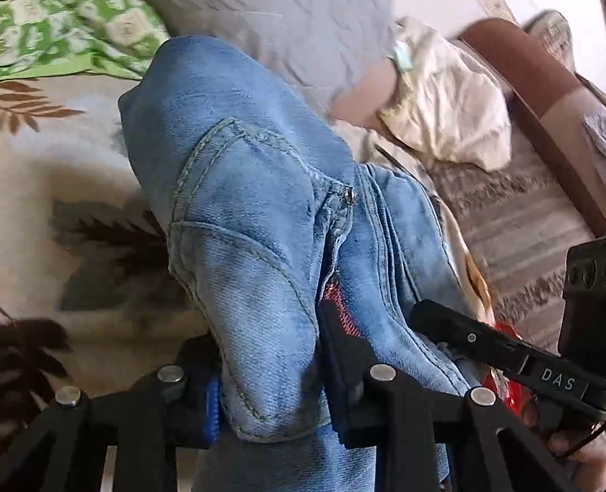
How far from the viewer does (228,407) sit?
0.081 meters

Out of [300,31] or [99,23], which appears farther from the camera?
[300,31]

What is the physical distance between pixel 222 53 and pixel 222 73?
0.052 ft

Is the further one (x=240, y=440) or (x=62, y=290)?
(x=62, y=290)

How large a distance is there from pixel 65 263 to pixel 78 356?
6.4cm

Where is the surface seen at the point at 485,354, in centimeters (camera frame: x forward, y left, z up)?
(16.0, -10.1, -6.0)

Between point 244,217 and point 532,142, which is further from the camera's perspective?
point 532,142

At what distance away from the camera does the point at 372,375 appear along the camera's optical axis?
0.084m

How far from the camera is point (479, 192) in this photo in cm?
70.1

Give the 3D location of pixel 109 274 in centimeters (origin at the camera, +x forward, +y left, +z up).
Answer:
(20.2, 13.0, -2.1)

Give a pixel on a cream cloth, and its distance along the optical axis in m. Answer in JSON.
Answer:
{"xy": [445, 108], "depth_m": 0.698}

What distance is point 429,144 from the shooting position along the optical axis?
0.736 metres

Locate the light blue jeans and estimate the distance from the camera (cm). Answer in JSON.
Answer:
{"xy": [262, 230], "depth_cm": 9.8}

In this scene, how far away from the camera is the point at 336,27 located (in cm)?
41.3

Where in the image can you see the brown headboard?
(566, 119)

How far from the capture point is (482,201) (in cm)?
69.0

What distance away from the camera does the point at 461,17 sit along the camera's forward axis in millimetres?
819

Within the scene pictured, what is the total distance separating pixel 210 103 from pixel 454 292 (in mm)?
179

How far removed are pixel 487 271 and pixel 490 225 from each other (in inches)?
4.25

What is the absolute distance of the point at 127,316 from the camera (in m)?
0.196
